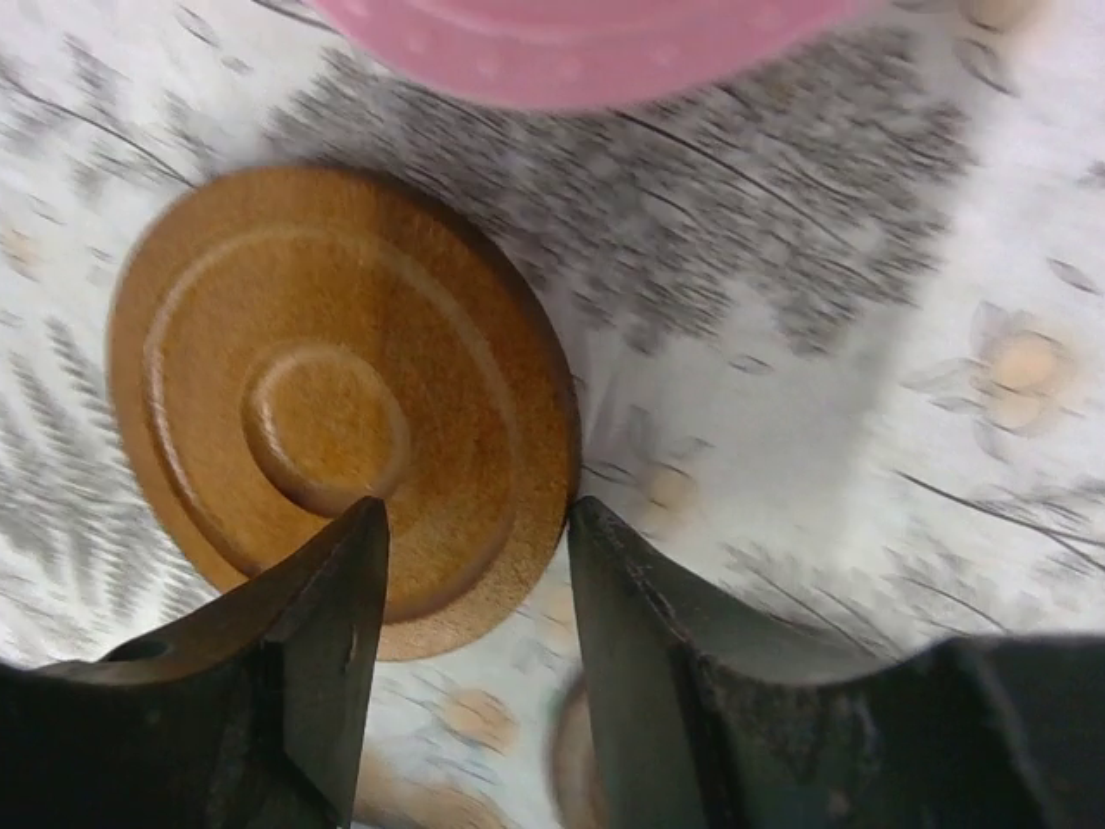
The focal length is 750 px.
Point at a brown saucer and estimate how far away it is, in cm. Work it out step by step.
Location: (339, 363)
Opposite edges: (116, 304), (568, 498)
Size in the image = sqrt((568 - 116)^2 + (498 - 304)^2) = 492 px
Actual size: about 10.4 cm
Depth = focal length * actual size / size in the image = 750 * 10.4 / 492 = 15.9 cm
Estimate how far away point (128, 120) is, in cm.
15.7
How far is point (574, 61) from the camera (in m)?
0.105
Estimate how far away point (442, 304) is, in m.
0.137
